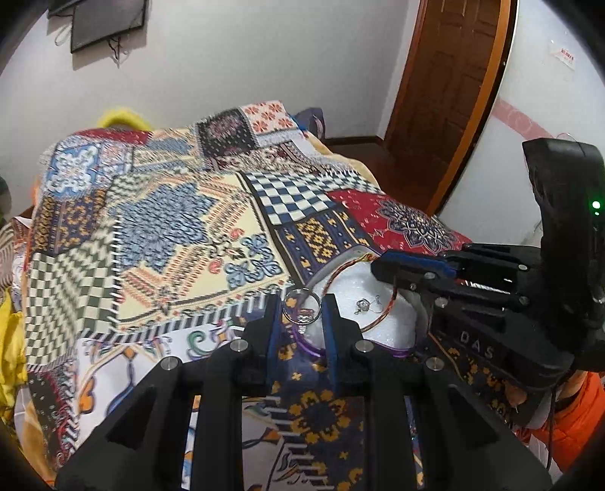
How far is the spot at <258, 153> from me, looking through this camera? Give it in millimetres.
533 millimetres
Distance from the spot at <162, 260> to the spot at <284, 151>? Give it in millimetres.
437 millimetres
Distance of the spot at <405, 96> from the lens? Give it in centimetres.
154.9 centimetres
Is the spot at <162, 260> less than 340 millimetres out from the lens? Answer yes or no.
yes
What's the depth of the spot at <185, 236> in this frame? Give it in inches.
8.5 inches
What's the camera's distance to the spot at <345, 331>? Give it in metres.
0.092 metres
